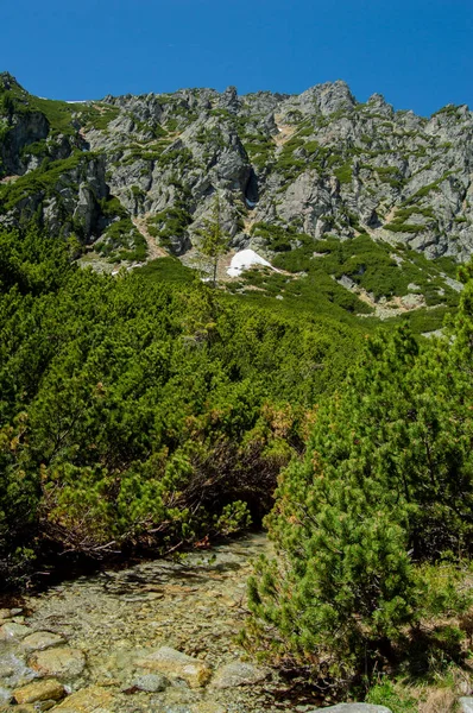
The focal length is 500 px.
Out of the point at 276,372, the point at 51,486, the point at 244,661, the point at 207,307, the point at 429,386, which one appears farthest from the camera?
the point at 207,307

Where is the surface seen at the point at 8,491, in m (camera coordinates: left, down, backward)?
(3.26, 1.94, -7.18)

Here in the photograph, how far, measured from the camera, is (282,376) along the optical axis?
65.2 ft

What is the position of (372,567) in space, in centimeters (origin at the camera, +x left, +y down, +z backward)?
(-124, 192, -455)

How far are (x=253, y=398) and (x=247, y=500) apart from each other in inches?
117

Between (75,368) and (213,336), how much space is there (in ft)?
45.3

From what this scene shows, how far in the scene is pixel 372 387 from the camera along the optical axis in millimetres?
8242

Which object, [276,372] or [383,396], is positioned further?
[276,372]

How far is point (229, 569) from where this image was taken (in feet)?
32.1

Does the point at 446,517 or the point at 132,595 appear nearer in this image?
the point at 446,517

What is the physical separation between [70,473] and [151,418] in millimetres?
2680

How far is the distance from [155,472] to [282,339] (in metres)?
18.1

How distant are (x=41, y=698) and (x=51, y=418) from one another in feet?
16.3

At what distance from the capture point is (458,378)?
6801 mm

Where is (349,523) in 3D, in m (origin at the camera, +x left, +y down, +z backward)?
(-1.06, 1.57, -4.70)

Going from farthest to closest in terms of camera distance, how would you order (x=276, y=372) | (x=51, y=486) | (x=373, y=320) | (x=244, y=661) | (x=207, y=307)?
(x=373, y=320)
(x=207, y=307)
(x=276, y=372)
(x=51, y=486)
(x=244, y=661)

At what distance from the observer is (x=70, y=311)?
17.5 meters

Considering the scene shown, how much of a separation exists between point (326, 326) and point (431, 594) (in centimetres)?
3716

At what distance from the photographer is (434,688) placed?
453 centimetres

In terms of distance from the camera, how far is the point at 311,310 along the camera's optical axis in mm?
64438

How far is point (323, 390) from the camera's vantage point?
1912 cm

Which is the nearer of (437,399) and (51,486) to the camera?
(437,399)

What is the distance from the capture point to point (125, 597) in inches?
311
